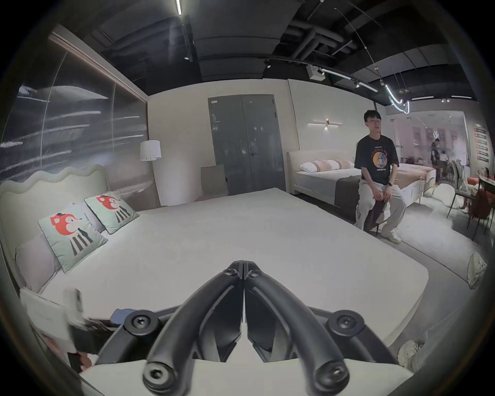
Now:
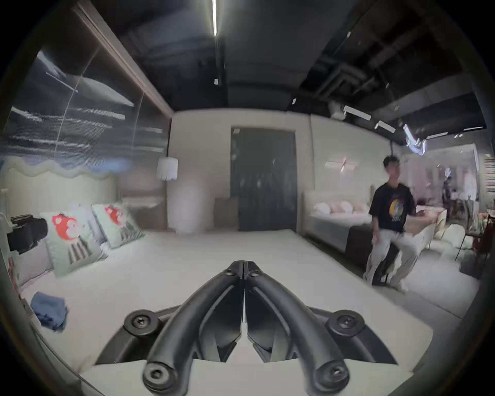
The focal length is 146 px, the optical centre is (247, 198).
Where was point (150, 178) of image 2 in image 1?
[135, 161]
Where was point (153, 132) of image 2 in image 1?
[131, 119]
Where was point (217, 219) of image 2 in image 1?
[205, 187]
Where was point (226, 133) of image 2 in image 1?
[204, 106]
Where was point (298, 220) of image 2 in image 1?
[286, 179]
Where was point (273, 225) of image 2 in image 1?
[263, 189]
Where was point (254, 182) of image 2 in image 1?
[239, 150]
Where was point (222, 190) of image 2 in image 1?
[207, 162]
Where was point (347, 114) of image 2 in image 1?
[326, 74]
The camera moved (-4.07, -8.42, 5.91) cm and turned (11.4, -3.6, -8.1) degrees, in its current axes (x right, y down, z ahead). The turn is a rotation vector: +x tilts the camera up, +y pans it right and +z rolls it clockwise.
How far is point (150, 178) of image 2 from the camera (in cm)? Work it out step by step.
In image 1: (135, 161)
Lens distortion: too large to triangulate
Estimated depth ≈ 216.0 cm
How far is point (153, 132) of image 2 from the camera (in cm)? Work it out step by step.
In image 1: (131, 119)
Lens distortion: too large to triangulate
Estimated depth ≈ 213.5 cm
